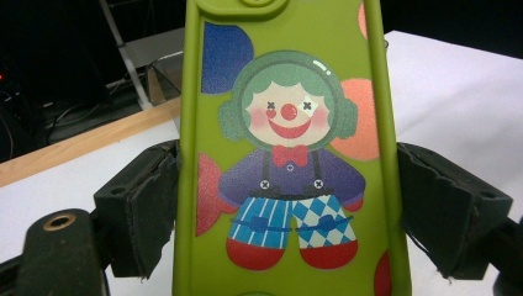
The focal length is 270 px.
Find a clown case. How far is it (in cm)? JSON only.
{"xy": [290, 148], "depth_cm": 8.8}
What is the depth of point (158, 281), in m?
0.216
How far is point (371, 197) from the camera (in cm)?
8.6
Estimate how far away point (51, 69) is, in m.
1.456
